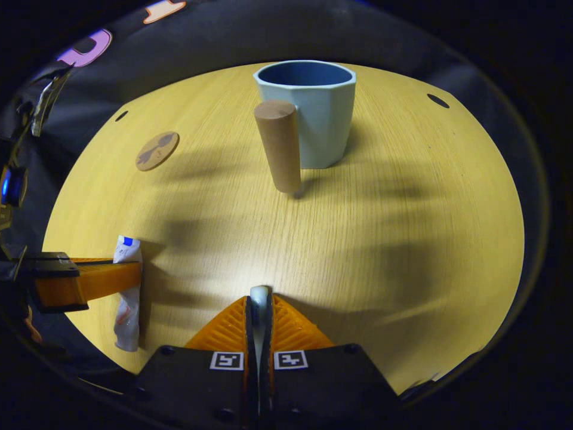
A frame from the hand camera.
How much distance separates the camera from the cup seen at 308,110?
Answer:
10.7 cm
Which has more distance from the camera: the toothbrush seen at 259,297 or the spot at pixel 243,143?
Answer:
the spot at pixel 243,143
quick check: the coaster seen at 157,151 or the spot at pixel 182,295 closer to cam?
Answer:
the spot at pixel 182,295
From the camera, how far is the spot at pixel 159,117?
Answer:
26.8 cm
